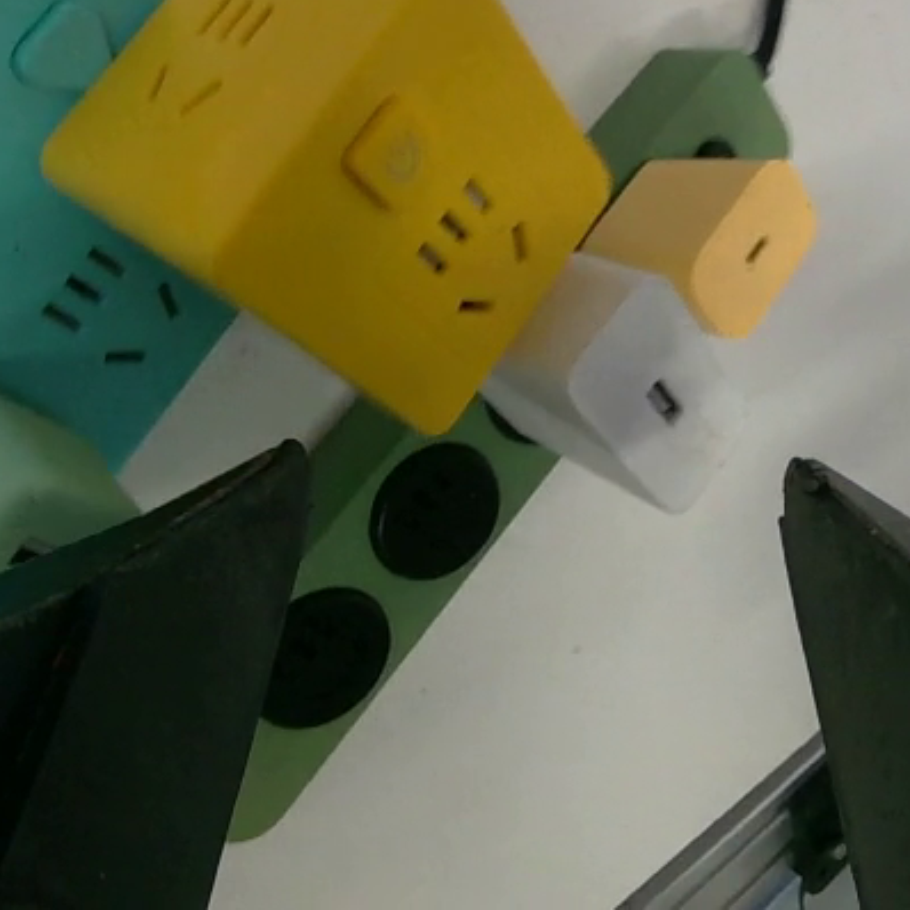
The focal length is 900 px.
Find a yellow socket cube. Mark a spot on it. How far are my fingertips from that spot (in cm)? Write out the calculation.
Where the fingertips would meet: pixel (544, 473), depth ≈ 14.9 cm
Yellow socket cube: pixel (332, 131), depth ≈ 12.6 cm
Forward = object depth - fingertip depth = 12.6 - 14.9 = -2.3 cm
Right of the fingertips ≈ -2.9 cm
Down from the fingertips ≈ -5.1 cm
Distance = √(forward² + right² + down²) = √((-2.3)² + (-2.9)² + (-5.1)²) = 6.3 cm
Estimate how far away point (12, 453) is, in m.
0.145
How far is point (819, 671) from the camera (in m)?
0.126
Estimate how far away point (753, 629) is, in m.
0.383
